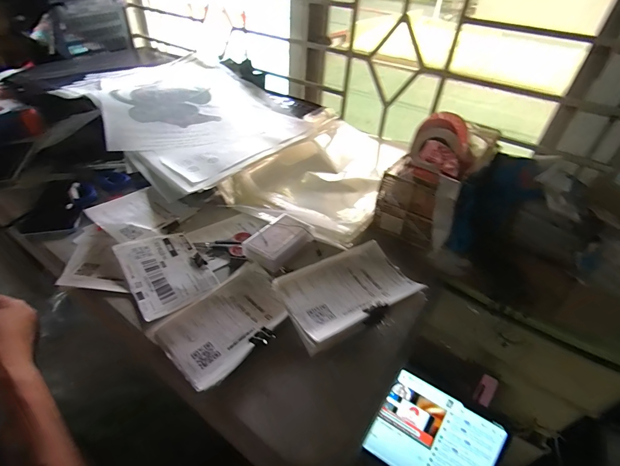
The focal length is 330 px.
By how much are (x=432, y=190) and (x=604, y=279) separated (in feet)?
0.89

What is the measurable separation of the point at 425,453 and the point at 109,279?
21.59 inches

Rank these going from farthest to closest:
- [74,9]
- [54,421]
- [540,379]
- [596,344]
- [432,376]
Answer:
[74,9] → [432,376] → [540,379] → [596,344] → [54,421]

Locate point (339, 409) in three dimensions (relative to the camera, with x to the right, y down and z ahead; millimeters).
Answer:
(30, 178, 332)

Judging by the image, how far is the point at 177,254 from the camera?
19.61 inches

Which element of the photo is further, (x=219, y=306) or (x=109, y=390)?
(x=109, y=390)

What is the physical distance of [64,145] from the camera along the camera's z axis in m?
0.70

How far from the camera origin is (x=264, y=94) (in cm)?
92.2

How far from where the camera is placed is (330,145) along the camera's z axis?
2.976ft

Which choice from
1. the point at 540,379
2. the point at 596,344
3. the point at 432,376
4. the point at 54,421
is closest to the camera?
the point at 54,421

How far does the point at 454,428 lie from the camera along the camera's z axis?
520 millimetres

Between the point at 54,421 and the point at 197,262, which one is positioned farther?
the point at 197,262

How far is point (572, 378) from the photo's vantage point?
53.0 centimetres

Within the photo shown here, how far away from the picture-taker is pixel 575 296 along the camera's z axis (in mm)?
451

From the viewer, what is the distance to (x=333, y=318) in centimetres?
35.8

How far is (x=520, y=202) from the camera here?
51.9 cm

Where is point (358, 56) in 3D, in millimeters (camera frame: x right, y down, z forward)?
(112, -408, 761)

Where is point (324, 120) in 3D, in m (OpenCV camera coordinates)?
(0.038, -0.289, 0.847)

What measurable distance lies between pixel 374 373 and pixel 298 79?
0.81 metres

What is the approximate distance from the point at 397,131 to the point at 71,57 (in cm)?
108.2

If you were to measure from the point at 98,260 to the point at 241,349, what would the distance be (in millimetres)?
269

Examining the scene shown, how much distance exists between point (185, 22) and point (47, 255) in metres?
1.09

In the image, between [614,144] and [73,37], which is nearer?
[614,144]
